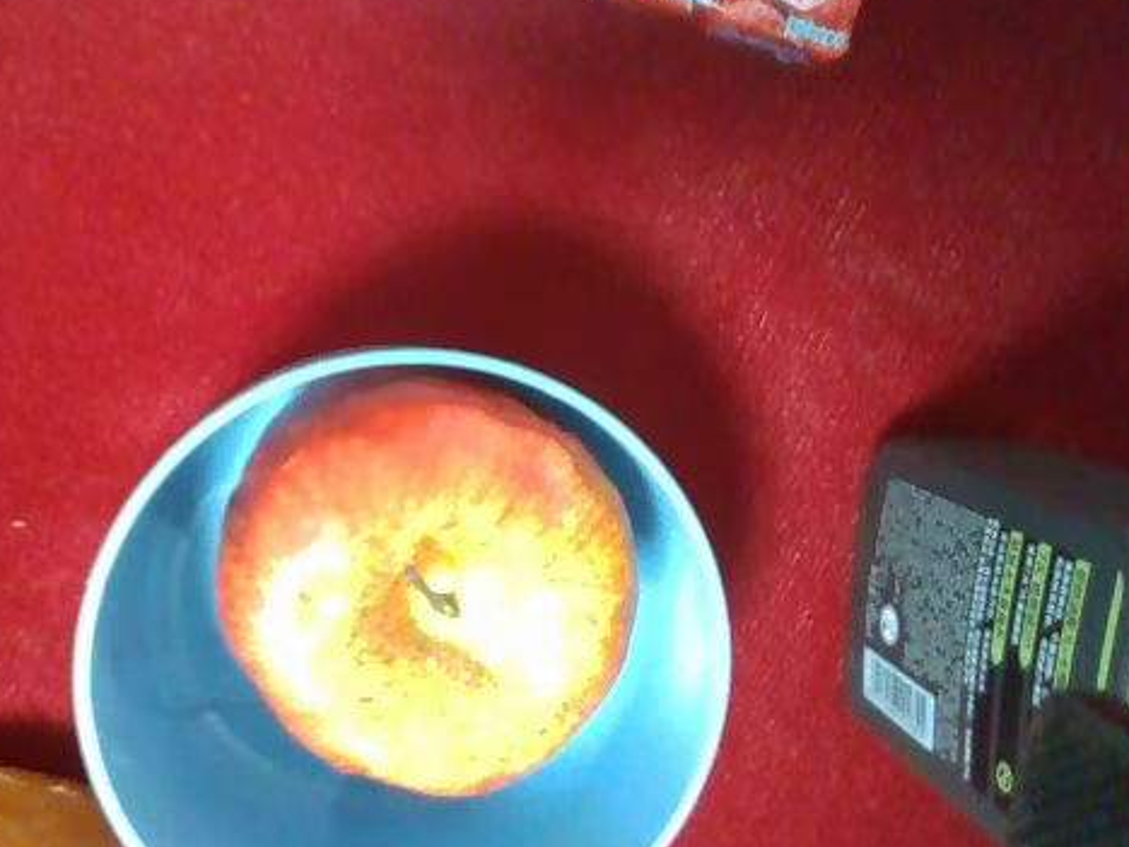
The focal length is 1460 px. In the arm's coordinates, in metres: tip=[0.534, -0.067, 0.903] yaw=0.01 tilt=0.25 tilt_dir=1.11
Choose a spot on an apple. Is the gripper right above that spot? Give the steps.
Apple: pixel (428, 553)
Spot straight below the gripper: (342, 502)
Gap right in the picture: about 0.014 m
Gap up in the picture: about -0.009 m
Picture right, in the arm's axes = (cos(yaw), sin(yaw)) = (cos(0.01), sin(0.01)) = (1.000, 0.010)
Picture up, in the arm's axes = (-sin(yaw), cos(yaw)) = (-0.010, 1.000)
Move = gap right * picture right + gap up * picture up = 0.014 * (1.000, 0.010) + (-0.009) * (-0.010, 1.000) = (0.014, -0.009) m
New position = tip + move = (0.534, -0.067) + (0.014, -0.009) = (0.548, -0.076) m
Distance to move = sqrt(0.014^2 + (-0.009)^2) = 0.017 m
Lined up (within 0.02 m)? 0.017 < 0.02, so yes
